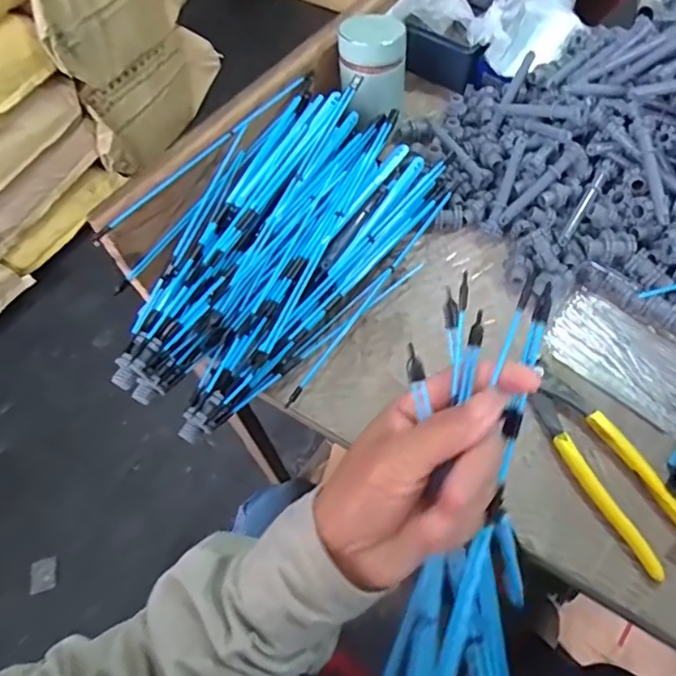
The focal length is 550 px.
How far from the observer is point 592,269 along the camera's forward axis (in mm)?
451

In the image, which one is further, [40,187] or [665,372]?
[40,187]

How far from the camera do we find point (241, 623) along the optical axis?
11.11 inches

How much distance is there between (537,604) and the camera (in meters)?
0.84

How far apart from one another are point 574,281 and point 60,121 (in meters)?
1.33

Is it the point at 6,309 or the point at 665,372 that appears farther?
the point at 6,309

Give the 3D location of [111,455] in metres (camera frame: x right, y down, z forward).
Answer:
(-0.489, 0.252, 1.279)

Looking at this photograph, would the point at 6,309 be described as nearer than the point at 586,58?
No

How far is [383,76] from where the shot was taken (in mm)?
513

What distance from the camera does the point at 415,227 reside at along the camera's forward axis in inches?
19.03

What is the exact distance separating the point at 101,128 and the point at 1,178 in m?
0.28

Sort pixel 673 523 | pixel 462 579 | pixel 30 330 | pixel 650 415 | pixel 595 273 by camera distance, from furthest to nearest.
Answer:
pixel 30 330, pixel 595 273, pixel 650 415, pixel 673 523, pixel 462 579

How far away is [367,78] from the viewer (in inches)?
19.88

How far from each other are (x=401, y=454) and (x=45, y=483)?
1219 mm

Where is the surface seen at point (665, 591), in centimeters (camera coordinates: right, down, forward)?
(21.1, 16.2, 34.3)

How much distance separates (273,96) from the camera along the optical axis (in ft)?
1.58

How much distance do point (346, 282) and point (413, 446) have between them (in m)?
0.23

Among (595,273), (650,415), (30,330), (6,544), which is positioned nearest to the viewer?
(650,415)

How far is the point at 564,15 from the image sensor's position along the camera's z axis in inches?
21.92

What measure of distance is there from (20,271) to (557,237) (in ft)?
4.41

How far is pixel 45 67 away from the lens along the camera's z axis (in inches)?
49.68

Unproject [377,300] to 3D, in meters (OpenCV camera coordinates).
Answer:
(0.036, -0.033, 0.470)

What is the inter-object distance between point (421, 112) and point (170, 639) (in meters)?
0.55
